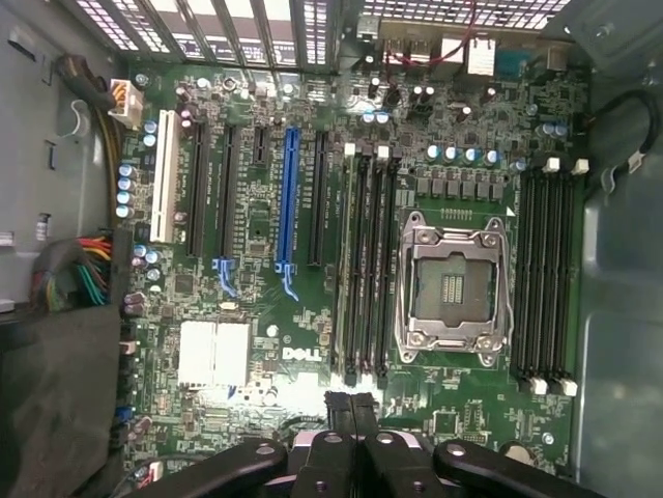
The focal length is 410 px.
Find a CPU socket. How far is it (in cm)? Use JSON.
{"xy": [452, 282], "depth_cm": 27.9}
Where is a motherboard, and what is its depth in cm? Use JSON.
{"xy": [359, 230], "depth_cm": 27.9}
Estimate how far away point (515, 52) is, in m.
0.270
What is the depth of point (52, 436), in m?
0.192
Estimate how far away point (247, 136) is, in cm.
27.9
